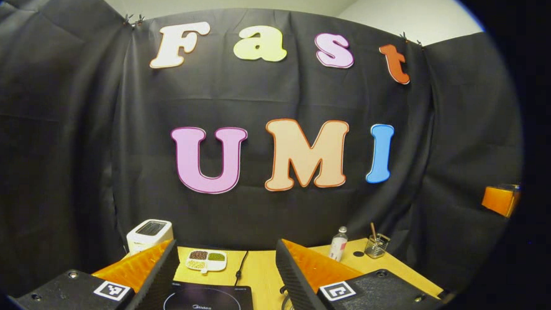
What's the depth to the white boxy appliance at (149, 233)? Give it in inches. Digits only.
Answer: 19.6
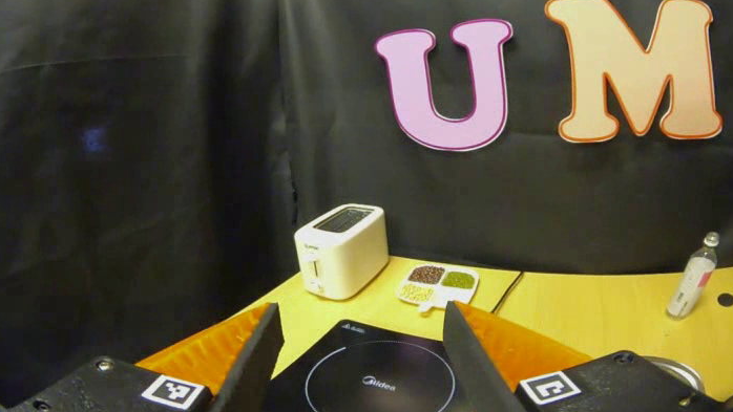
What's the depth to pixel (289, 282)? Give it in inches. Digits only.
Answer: 29.4
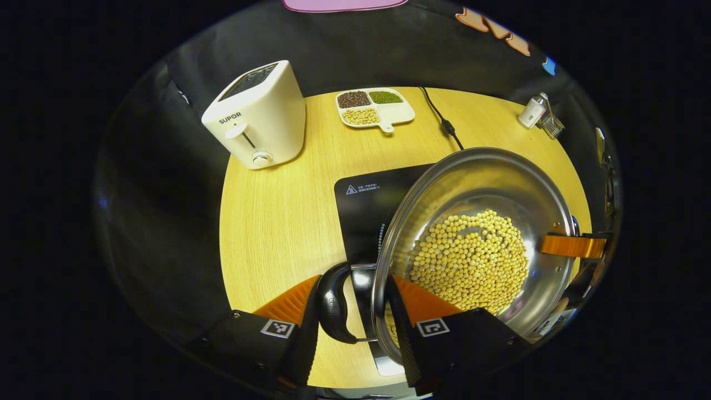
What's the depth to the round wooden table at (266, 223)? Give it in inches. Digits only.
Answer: 10.0
